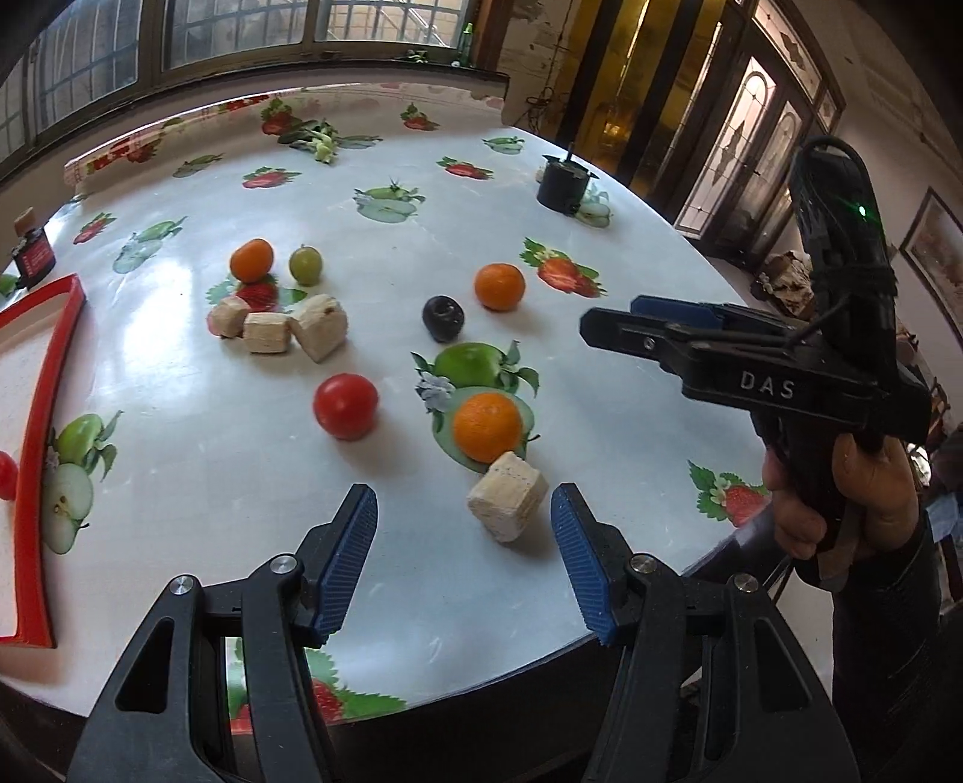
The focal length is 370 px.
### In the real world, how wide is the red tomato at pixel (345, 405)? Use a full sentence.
The breadth of the red tomato at pixel (345, 405) is about 3.1 centimeters.

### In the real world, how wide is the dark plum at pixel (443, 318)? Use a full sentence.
The breadth of the dark plum at pixel (443, 318) is about 2.5 centimeters.

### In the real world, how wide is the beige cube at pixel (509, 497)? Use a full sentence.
The breadth of the beige cube at pixel (509, 497) is about 2.8 centimeters.

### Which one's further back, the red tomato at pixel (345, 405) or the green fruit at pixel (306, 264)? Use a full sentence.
In this photo, of the red tomato at pixel (345, 405) and the green fruit at pixel (306, 264), the more distant one is the green fruit.

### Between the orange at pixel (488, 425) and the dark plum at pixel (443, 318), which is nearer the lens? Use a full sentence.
Of the dark plum at pixel (443, 318) and the orange at pixel (488, 425), the lower depth value goes to the orange.

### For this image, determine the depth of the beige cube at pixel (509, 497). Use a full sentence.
The beige cube at pixel (509, 497) has a depth from the camera of 15.1 centimeters.

